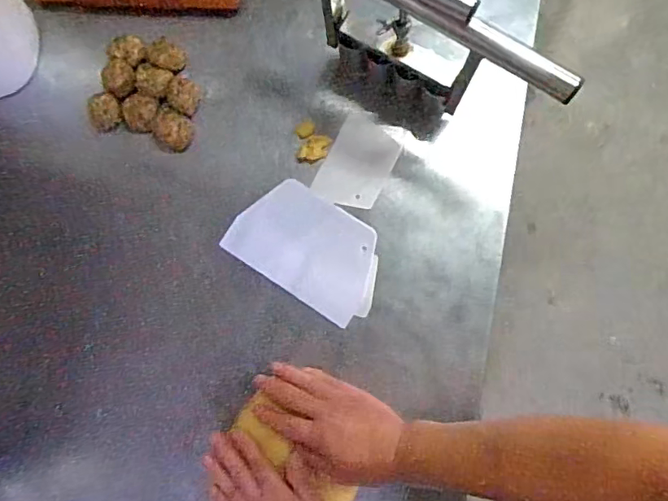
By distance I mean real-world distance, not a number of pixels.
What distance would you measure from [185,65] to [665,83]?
4.471ft

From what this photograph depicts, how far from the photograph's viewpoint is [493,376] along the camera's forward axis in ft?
4.66

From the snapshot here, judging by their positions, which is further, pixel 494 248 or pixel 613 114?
pixel 613 114

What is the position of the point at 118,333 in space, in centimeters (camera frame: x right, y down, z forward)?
(-26.2, 10.2, 62.2)

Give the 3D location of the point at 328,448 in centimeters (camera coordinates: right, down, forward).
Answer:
(-0.6, 19.9, 52.4)

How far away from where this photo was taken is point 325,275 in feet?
2.14

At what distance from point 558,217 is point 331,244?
104.0 centimetres

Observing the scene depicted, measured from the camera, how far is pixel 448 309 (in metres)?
0.65

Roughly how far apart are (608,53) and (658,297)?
0.70 meters

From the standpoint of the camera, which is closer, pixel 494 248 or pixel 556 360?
pixel 494 248

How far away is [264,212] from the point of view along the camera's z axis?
2.167ft

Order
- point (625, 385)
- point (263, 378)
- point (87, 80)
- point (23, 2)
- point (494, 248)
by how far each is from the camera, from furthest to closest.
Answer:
point (625, 385) > point (87, 80) > point (23, 2) > point (494, 248) > point (263, 378)

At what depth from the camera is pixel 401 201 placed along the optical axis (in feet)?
2.16

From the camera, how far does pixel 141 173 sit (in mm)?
623

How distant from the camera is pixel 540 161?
1487mm

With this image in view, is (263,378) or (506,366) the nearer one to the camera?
(263,378)

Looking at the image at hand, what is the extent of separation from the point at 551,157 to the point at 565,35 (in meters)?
0.44

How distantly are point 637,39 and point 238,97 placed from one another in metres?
1.35

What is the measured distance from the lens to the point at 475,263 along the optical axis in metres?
0.65

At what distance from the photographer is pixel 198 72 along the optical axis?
71.3cm

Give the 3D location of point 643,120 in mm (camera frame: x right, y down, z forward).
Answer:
(847, -356, 1482)

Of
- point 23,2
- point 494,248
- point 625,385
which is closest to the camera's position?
point 494,248

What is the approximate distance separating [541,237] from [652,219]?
303 millimetres
